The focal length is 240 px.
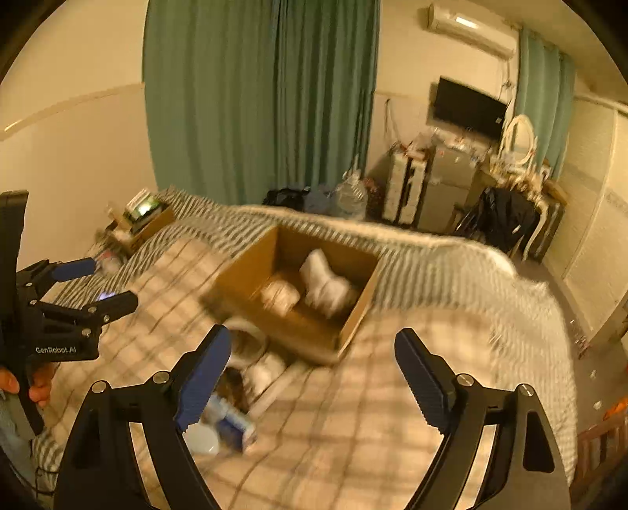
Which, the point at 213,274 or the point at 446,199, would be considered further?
the point at 446,199

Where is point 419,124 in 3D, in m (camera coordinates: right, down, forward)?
(0.970, -1.272, 1.799)

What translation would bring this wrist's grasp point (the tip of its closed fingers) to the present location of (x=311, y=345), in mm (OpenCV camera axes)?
(-5, 81, 205)

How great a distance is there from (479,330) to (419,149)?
196.2 centimetres

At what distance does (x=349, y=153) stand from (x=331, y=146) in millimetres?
183

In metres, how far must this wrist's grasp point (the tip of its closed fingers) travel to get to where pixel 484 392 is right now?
0.092

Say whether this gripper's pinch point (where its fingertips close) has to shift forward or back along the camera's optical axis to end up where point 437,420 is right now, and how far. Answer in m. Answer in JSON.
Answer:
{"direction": "back", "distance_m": 0.063}

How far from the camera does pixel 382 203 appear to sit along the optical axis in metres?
2.075

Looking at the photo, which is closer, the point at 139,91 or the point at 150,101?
the point at 139,91

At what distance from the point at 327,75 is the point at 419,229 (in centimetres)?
167.7

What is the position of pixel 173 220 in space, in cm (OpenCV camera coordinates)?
(-44.3, -13.5, 67.0)

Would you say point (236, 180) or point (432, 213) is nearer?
point (236, 180)

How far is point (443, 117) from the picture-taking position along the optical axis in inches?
65.55

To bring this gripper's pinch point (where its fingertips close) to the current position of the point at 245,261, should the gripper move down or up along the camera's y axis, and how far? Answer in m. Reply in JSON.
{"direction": "up", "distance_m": 0.040}

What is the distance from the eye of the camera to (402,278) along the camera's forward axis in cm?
46.5

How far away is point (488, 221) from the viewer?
114.8 centimetres

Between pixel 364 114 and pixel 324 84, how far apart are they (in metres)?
0.488

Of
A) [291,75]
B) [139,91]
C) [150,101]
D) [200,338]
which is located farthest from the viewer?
[291,75]

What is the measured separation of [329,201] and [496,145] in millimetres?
1776

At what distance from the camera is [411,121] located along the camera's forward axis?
1.814m

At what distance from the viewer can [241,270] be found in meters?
0.421

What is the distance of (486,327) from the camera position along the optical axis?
1.115ft

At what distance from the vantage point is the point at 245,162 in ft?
5.729

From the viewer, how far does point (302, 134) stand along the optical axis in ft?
7.071

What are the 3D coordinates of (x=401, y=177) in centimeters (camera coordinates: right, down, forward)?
(70.4, -68.6, 176.8)

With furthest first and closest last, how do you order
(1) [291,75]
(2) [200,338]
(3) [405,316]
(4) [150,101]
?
1. (1) [291,75]
2. (4) [150,101]
3. (3) [405,316]
4. (2) [200,338]

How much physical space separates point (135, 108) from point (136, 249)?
22.67 inches
